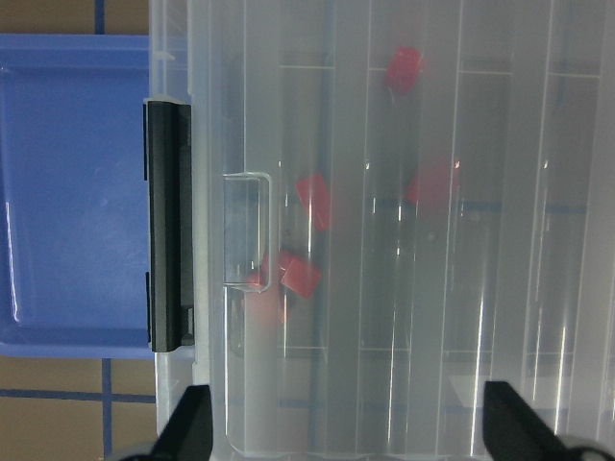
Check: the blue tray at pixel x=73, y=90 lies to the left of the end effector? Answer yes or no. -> yes
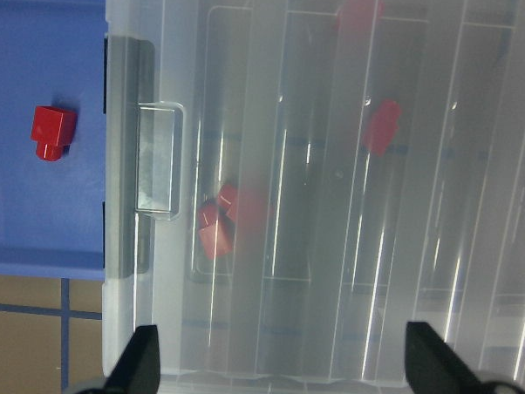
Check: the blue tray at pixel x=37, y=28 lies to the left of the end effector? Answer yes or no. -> yes
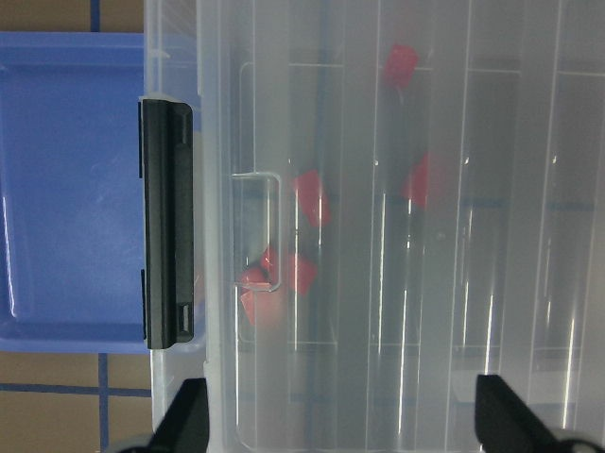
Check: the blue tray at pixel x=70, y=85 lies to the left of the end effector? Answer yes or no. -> yes
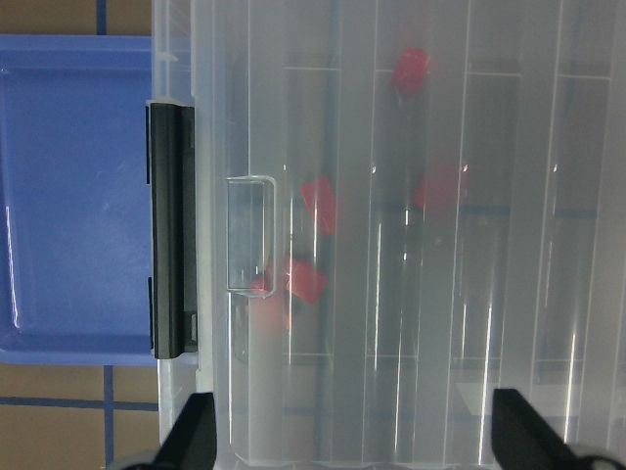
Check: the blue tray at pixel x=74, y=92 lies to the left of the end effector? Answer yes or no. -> yes
